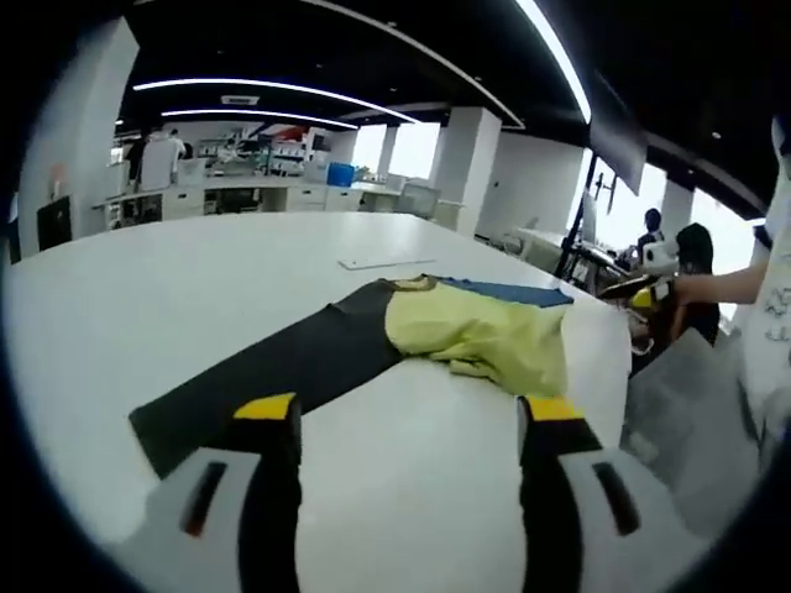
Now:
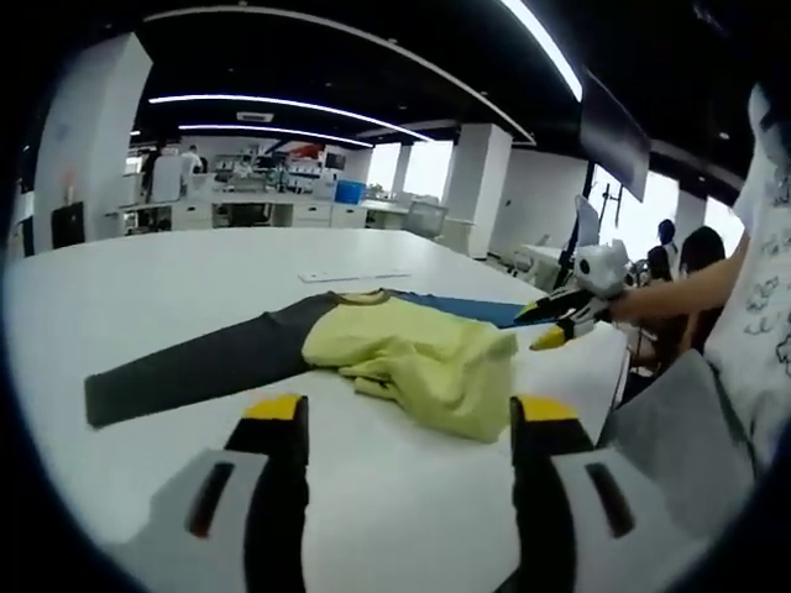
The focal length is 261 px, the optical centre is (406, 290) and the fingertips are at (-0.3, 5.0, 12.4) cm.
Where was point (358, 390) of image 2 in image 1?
[454, 371]
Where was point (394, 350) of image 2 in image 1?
[478, 332]
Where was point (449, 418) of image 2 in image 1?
[536, 385]
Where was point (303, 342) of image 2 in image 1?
[385, 332]
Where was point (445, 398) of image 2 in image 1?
[533, 369]
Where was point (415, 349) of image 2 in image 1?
[495, 330]
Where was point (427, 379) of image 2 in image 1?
[518, 355]
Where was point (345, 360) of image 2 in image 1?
[437, 345]
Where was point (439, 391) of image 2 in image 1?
[528, 364]
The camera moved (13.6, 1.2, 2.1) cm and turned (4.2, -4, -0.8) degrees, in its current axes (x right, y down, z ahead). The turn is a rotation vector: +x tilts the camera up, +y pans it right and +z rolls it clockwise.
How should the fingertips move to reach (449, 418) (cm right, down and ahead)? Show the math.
Match in image 1: (536, 385)
Lens distortion: too large to triangulate
Depth by eye: about 23.9 cm
Right of the camera: about 4.4 cm
Down from the camera: about 13.0 cm
From the fingertips = (right, down, depth) - fingertips = (4.4, 13.0, 23.9) - (-0.3, 5.0, 12.4) = (4.7, 8.0, 11.5) cm
If I closed now, would that point be between the fingertips? no
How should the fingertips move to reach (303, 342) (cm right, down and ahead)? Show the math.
Match in image 1: (385, 332)
Lens distortion: too large to triangulate
Depth by eye: about 33.3 cm
Right of the camera: about -14.1 cm
Down from the camera: about 7.2 cm
From the fingertips = (right, down, depth) - fingertips = (-14.1, 7.2, 33.3) - (-0.3, 5.0, 12.4) = (-13.8, 2.2, 20.9) cm
If I closed now, would that point be between the fingertips? no
